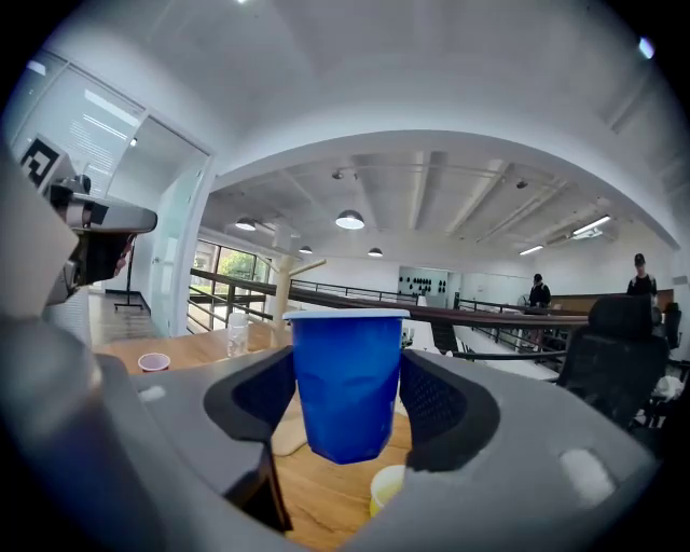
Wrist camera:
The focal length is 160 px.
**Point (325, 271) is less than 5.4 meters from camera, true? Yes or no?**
no

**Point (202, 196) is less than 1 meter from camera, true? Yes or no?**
no

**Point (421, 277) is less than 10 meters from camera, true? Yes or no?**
yes

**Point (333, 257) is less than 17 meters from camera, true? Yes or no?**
yes

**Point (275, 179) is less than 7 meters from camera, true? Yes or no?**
yes

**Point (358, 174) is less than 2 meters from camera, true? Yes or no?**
no

